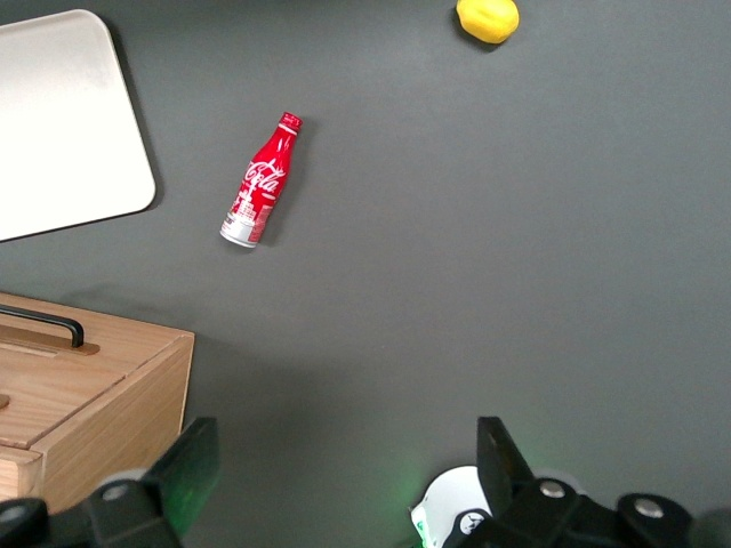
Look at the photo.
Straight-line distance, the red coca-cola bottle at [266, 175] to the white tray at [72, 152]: 29 cm.
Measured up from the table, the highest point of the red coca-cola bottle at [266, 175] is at 6 cm.
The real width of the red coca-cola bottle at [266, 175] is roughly 5 cm.
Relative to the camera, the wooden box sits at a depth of 41 cm.
